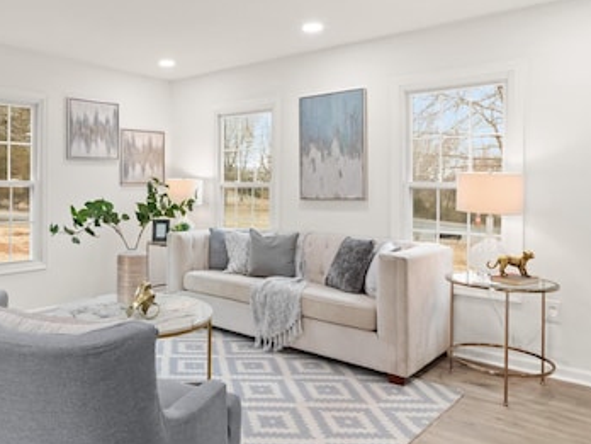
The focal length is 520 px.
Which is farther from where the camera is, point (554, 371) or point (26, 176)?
point (26, 176)

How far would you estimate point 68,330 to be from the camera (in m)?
1.38

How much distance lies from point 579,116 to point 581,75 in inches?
10.4

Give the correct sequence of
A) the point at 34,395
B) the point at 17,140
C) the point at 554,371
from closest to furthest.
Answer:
the point at 34,395, the point at 554,371, the point at 17,140

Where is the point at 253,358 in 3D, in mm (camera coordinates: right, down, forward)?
(-331, 997, 3909)

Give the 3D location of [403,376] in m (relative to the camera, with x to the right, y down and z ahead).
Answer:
(0.65, 0.97, 3.53)

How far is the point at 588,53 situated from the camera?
3681mm

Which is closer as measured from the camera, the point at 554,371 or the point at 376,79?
the point at 554,371

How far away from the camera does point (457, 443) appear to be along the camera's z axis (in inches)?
113

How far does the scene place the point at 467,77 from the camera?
4.09 meters

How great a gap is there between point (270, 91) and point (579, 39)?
253cm

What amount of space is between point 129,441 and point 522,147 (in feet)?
11.2

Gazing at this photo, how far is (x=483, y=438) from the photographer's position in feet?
9.66

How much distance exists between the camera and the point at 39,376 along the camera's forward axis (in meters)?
1.21

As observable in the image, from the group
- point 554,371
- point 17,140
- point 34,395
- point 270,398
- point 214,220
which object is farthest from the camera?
point 214,220

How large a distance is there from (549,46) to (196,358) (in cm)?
327

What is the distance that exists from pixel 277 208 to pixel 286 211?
102mm

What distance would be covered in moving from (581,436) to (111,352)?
274cm

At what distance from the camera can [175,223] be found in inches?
224

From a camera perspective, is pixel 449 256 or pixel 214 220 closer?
pixel 449 256

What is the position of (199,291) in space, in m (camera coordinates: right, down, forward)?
(-0.87, 0.61, 4.57)

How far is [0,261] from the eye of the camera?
14.5 ft

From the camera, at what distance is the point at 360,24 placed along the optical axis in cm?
408
